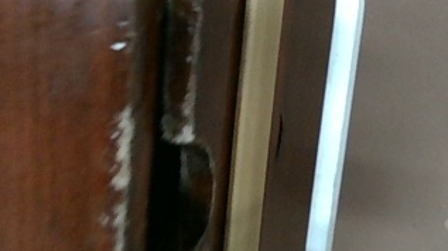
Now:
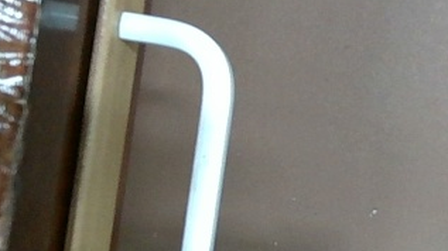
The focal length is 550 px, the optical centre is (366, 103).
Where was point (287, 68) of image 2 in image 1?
out of view
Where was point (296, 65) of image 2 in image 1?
out of view
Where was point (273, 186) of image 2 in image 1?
out of view
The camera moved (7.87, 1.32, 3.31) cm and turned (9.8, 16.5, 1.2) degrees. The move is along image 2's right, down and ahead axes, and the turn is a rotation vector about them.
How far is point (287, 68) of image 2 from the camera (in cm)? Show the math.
Same point in image 1: out of view, so can't triangulate
Estimated depth ≈ 29.8 cm
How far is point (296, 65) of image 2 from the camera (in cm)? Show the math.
Same point in image 1: out of view, so can't triangulate
Estimated depth ≈ 29.8 cm
